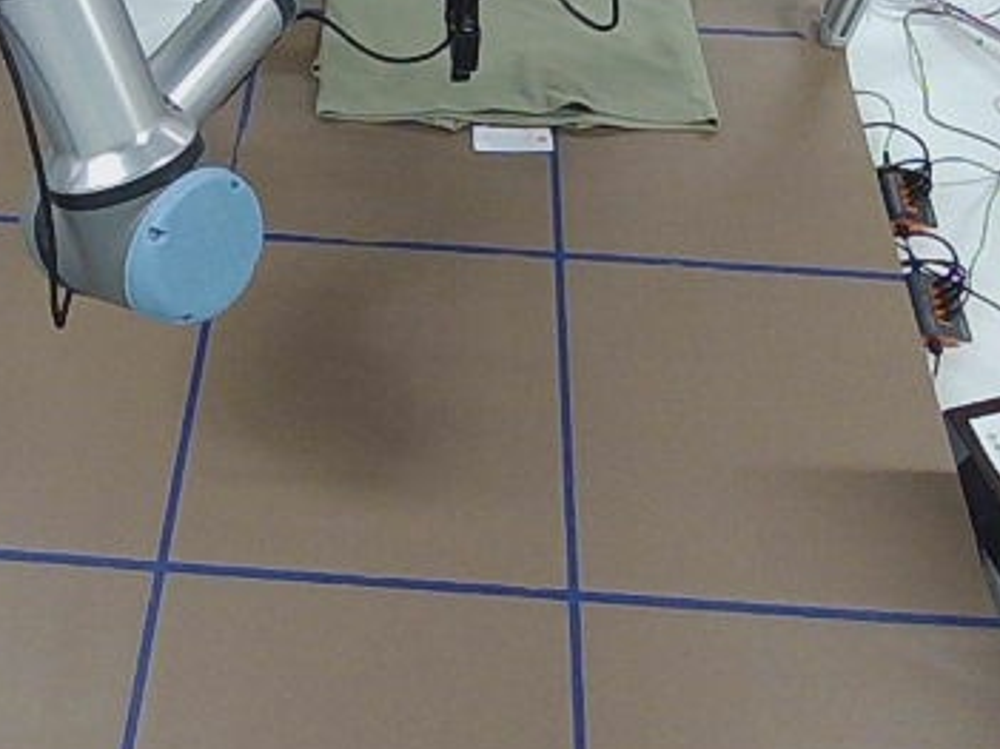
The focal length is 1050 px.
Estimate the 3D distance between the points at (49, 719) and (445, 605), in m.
0.373
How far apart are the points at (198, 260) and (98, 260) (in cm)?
7.1
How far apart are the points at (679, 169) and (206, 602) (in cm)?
76.6
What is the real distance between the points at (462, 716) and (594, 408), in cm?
34.7
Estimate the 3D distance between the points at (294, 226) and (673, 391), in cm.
47.2
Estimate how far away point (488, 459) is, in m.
1.085
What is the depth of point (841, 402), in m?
1.123
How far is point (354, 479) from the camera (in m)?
1.068
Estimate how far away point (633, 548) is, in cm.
103.4
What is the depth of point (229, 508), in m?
1.057
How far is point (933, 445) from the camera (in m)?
1.098
